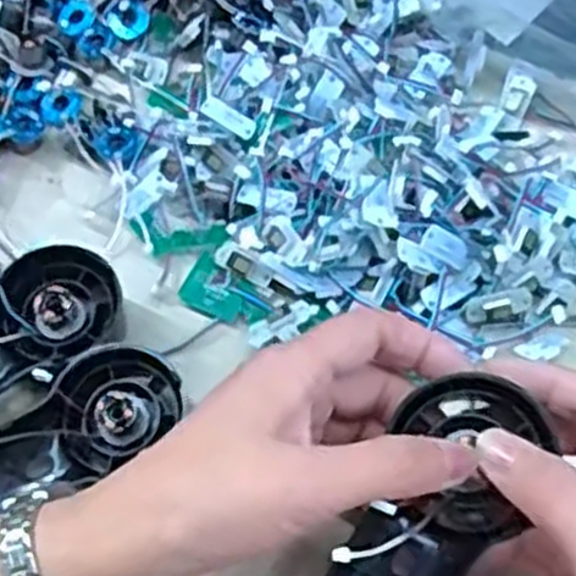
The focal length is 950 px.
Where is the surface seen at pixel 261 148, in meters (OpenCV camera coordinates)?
(-0.014, -0.070, 0.488)

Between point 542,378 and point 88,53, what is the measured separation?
319 mm

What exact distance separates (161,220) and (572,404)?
0.754 ft

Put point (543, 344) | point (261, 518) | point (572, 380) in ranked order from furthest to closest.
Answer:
point (543, 344) → point (572, 380) → point (261, 518)

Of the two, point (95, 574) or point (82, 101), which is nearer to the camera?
point (95, 574)

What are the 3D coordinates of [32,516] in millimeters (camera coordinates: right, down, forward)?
(-89, 79, 320)

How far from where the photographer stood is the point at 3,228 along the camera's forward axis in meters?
0.482

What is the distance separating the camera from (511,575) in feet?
1.322

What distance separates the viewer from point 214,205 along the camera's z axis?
1.588 ft

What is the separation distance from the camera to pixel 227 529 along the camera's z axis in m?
0.306

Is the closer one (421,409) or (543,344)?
(421,409)

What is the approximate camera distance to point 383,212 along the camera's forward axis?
1.468 ft

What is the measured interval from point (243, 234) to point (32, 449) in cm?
14.7

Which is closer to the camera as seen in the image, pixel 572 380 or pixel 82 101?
pixel 572 380

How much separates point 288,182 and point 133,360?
4.99 inches

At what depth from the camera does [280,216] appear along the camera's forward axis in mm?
467

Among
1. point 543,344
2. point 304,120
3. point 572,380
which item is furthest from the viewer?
point 304,120

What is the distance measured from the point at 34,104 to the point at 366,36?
18.6cm

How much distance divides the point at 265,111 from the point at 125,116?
7.6cm

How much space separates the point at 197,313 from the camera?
46.2 centimetres

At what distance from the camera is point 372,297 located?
1.469ft

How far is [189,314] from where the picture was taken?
0.462 meters

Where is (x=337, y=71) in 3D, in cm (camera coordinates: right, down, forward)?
(2.5, -11.2, 51.0)
